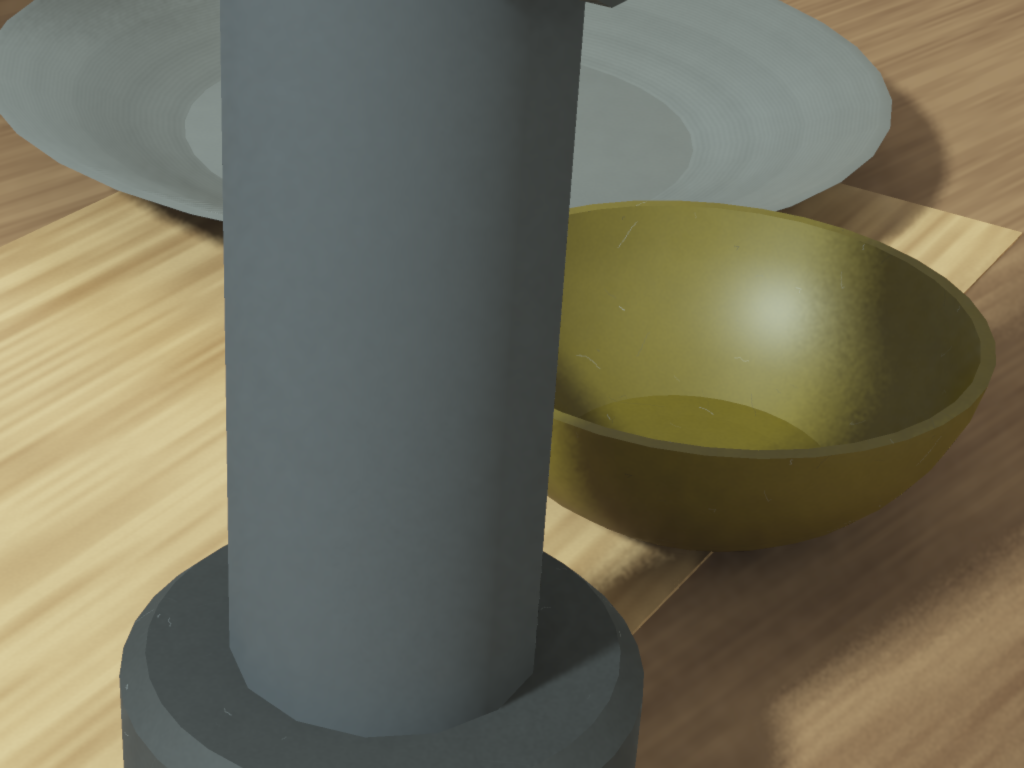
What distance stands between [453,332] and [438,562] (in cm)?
3.6

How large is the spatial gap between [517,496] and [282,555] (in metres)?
0.03

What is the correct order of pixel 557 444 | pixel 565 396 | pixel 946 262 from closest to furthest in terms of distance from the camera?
pixel 557 444 < pixel 565 396 < pixel 946 262

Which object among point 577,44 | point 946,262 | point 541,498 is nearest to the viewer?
point 577,44

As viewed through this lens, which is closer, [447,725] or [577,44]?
[577,44]

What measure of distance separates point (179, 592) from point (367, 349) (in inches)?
3.06

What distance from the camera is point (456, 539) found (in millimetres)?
272

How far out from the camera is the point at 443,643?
0.28m

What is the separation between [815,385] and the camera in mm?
437

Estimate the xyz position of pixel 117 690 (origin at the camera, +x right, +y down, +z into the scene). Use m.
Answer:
(-0.069, 0.054, 0.347)

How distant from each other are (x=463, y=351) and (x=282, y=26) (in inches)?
1.89

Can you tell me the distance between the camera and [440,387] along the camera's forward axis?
0.851 ft

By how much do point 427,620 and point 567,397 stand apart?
161 millimetres

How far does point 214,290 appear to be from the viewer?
485 millimetres

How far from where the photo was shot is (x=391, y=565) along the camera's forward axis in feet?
0.89

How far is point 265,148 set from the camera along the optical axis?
0.818 feet

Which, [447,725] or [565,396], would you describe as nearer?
[447,725]

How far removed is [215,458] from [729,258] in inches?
4.89

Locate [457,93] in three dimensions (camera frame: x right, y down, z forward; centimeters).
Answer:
(-0.7, -3.5, 24.0)

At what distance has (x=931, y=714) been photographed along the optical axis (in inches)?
14.01

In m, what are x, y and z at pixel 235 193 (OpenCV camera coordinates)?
(-0.036, -0.025, 0.259)

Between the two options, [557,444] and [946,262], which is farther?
[946,262]

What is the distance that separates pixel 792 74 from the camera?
0.60 metres
